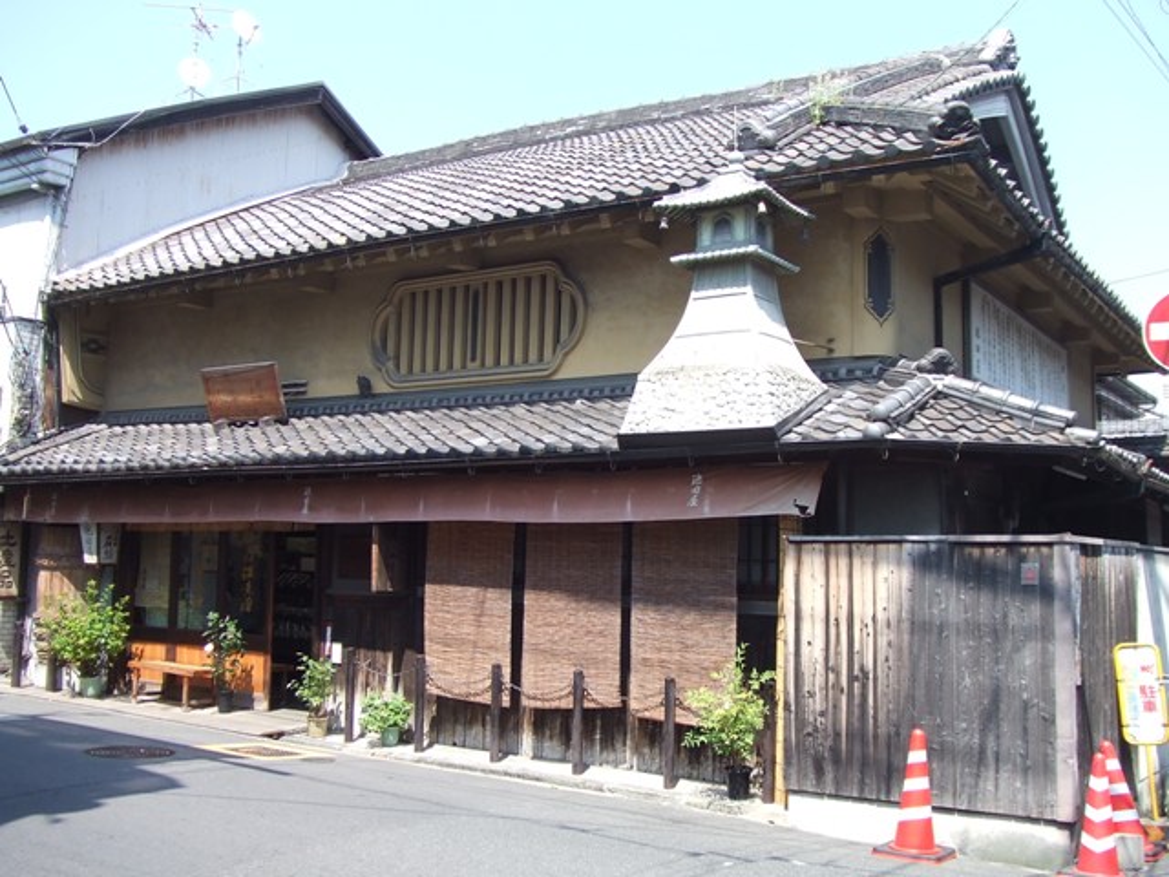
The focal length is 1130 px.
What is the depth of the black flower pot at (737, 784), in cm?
1029.7
